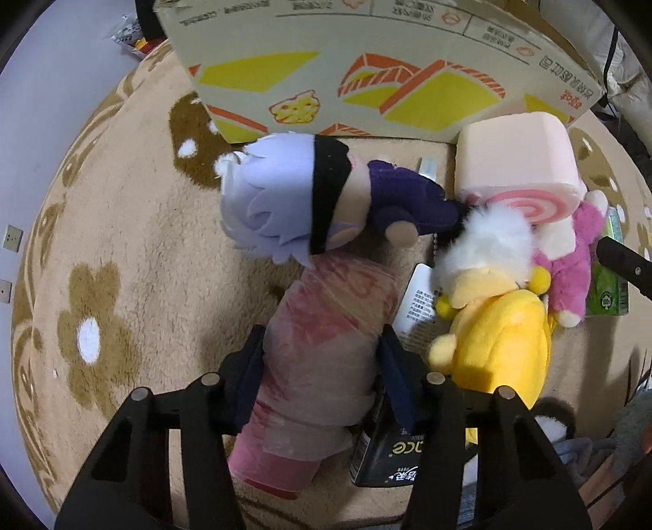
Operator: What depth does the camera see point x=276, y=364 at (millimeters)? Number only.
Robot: 99
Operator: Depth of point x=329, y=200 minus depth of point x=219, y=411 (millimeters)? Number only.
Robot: 29
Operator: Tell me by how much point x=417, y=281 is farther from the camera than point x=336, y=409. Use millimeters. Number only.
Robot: 35
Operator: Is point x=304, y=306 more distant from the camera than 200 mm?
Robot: no
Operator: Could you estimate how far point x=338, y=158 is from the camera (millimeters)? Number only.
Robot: 100
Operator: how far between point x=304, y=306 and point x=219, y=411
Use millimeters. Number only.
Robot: 56
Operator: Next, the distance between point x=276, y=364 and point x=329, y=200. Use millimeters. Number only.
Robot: 70
